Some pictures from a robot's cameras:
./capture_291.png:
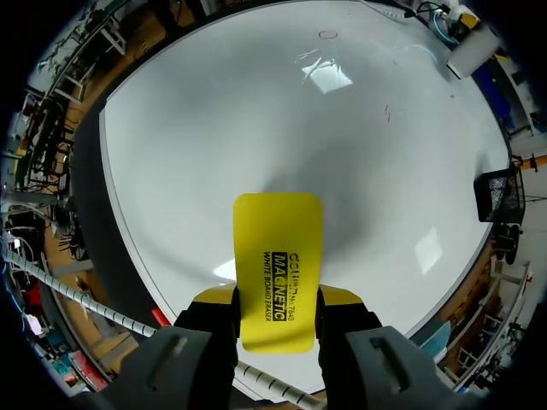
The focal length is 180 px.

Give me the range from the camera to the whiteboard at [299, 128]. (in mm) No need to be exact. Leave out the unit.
160
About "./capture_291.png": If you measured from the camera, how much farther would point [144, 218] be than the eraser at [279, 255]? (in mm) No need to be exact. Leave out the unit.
72
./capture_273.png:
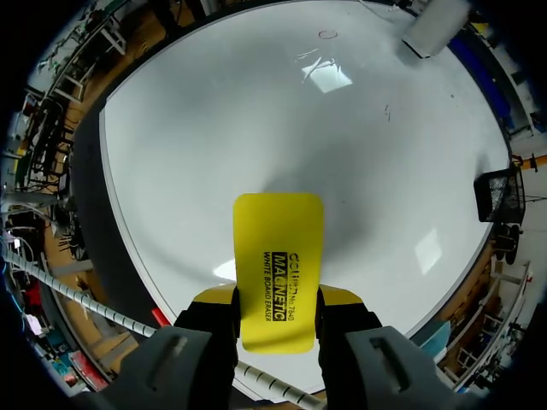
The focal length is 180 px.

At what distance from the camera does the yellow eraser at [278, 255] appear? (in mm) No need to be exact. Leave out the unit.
88
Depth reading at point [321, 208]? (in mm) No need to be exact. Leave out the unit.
89
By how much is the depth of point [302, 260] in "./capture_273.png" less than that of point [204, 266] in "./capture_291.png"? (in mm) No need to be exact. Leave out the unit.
69
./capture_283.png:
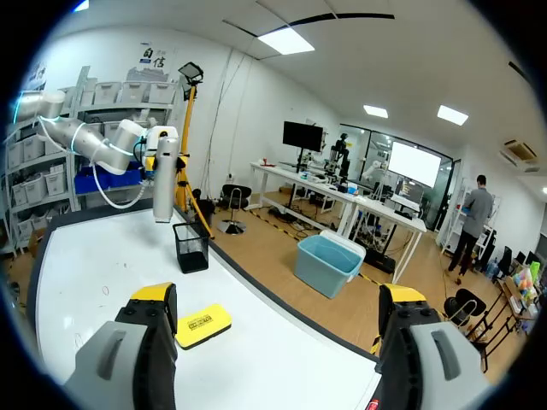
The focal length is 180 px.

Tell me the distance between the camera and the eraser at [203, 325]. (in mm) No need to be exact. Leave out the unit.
238
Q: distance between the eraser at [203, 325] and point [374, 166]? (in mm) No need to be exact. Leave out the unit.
2984
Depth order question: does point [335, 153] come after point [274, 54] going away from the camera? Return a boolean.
true
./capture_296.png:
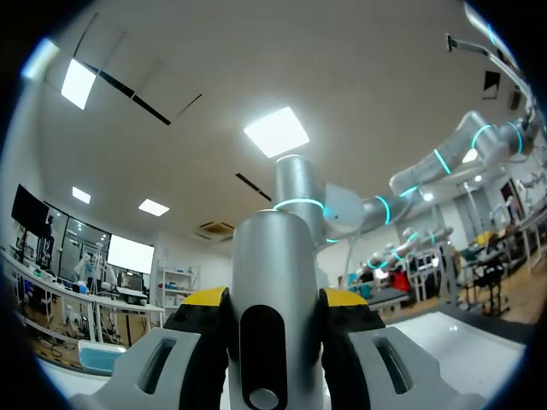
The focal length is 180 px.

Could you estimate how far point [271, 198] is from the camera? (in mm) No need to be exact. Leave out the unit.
3327
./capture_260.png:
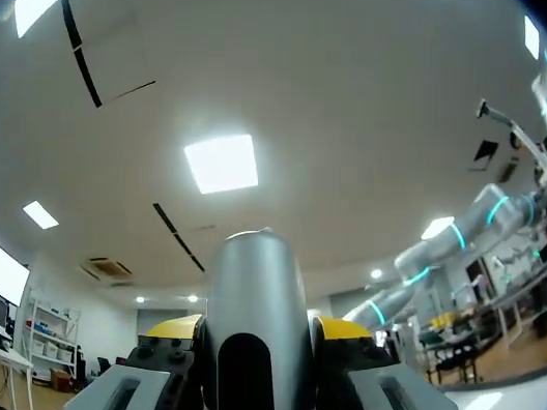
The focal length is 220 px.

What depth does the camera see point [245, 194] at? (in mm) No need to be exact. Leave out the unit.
2346
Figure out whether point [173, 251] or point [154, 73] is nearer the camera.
point [154, 73]
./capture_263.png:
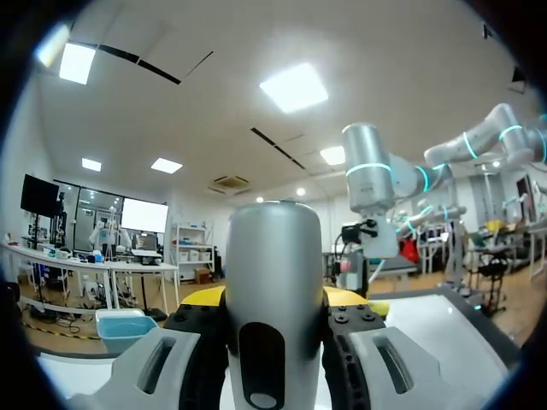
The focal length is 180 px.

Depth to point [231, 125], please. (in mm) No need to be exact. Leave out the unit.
2316
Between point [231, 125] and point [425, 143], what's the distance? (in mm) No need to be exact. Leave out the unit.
3443
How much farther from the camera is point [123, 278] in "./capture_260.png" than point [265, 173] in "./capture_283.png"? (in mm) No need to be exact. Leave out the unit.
721
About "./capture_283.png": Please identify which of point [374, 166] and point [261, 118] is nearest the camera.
point [374, 166]
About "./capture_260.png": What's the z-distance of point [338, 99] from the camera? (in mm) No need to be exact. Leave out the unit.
1633
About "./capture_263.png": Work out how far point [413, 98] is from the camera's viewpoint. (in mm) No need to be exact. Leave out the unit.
1498
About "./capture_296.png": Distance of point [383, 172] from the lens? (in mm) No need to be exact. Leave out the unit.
2789
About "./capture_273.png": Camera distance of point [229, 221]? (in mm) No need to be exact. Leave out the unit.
158
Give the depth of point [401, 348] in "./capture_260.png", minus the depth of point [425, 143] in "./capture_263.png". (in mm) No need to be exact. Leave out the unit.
-866
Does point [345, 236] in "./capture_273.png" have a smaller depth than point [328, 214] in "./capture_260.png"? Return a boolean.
true
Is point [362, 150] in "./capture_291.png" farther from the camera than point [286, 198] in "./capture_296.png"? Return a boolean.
false
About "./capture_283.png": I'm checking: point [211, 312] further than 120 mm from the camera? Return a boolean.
true
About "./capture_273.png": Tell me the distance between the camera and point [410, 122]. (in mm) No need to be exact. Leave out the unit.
159
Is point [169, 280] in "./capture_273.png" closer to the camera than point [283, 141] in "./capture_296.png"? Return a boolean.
true
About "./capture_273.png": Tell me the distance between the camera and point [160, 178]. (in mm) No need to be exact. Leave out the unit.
160
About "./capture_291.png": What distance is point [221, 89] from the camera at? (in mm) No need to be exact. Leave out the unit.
163
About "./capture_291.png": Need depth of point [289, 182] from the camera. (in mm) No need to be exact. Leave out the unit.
159
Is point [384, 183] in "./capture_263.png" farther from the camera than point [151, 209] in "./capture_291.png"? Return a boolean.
true
